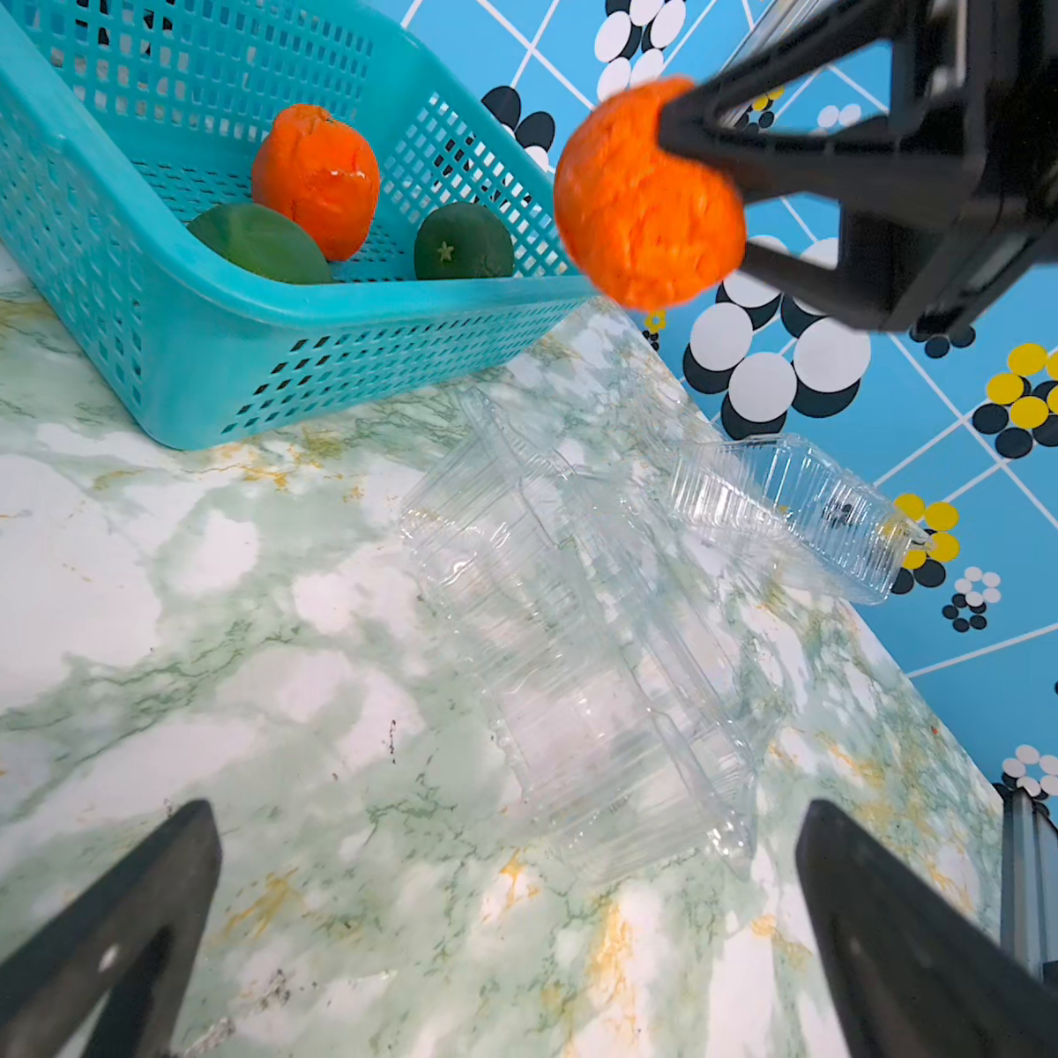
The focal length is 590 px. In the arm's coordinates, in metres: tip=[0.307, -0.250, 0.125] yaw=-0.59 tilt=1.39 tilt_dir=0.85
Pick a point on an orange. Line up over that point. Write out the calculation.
Orange: at (647, 211)
Where the gripper would land: (246, 998)
Gap right in the picture: about 0.008 m
Gap up in the picture: about 0.141 m
Picture right, in the arm's axes = (cos(yaw), sin(yaw)) = (cos(-0.59), sin(-0.59)) = (0.831, -0.556)
Picture up, in the arm's axes = (-sin(yaw), cos(yaw)) = (0.556, 0.831)
Move = gap right * picture right + gap up * picture up = 0.008 * (0.831, -0.556) + 0.141 * (0.556, 0.831) = (0.085, 0.113) m
Goal = tip + move = (0.307, -0.250) + (0.085, 0.113) = (0.392, -0.137) m
Distance to move = sqrt(0.085^2 + 0.113^2) = 0.141 m
Already lined up (within 0.02 m)? 0.141 >= 0.02, so no
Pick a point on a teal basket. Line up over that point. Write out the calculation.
Teal basket: at (24, 68)
Where the gripper would land: (246, 998)
Gap right in the picture: about -0.150 m
Gap up in the picture: about 0.146 m
Picture right, in the arm's axes = (cos(yaw), sin(yaw)) = (cos(-0.59), sin(-0.59)) = (0.831, -0.556)
Picture up, in the arm's axes = (-sin(yaw), cos(yaw)) = (0.556, 0.831)
Move = gap right * picture right + gap up * picture up = -0.150 * (0.831, -0.556) + 0.146 * (0.556, 0.831) = (-0.043, 0.205) m
Goal = tip + move = (0.307, -0.250) + (-0.043, 0.205) = (0.264, -0.045) m
Distance to move = sqrt((-0.043)^2 + 0.205^2) = 0.209 m
Already lined up (within 0.02 m)? 0.209 >= 0.02, so no
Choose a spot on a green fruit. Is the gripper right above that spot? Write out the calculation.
Green fruit: at (248, 233)
Where the gripper would land: (246, 998)
Gap right in the picture: about -0.097 m
Gap up in the picture: about 0.211 m
Picture right, in the arm's axes = (cos(yaw), sin(yaw)) = (cos(-0.59), sin(-0.59)) = (0.831, -0.556)
Picture up, in the arm's axes = (-sin(yaw), cos(yaw)) = (0.556, 0.831)
Move = gap right * picture right + gap up * picture up = -0.097 * (0.831, -0.556) + 0.211 * (0.556, 0.831) = (0.037, 0.229) m
Goal = tip + move = (0.307, -0.250) + (0.037, 0.229) = (0.344, -0.021) m
Distance to move = sqrt(0.037^2 + 0.229^2) = 0.232 m
Lined up (within 0.02 m)? 0.232 >= 0.02, so no
